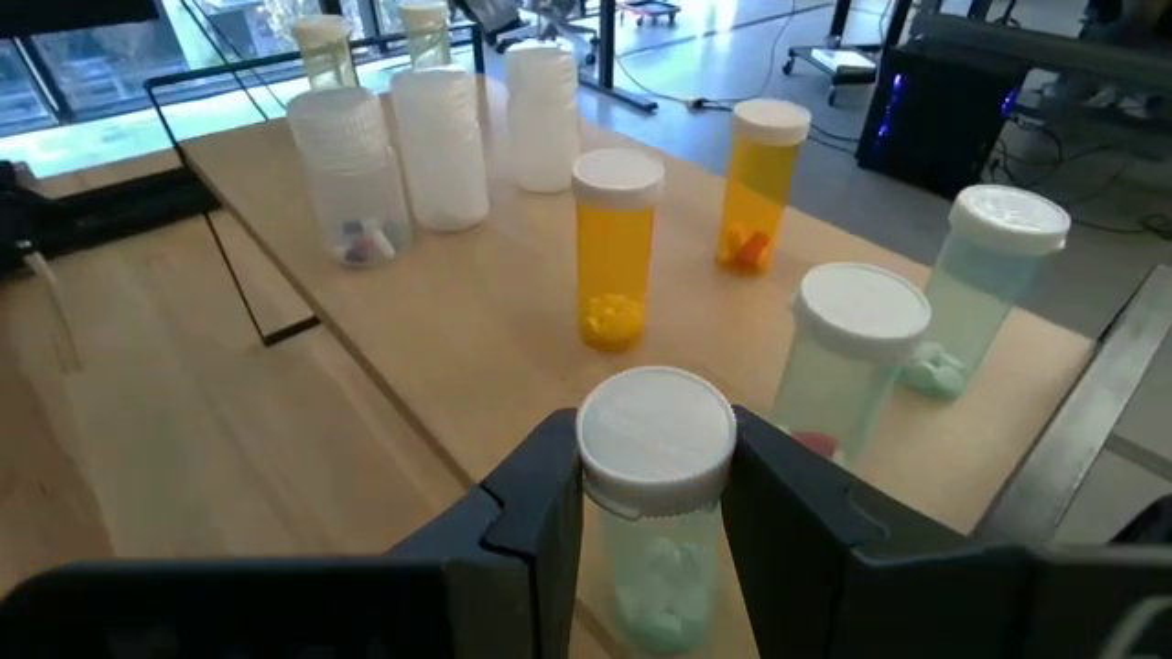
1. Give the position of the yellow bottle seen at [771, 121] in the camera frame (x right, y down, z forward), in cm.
(5.8, -6.9, 19.7)
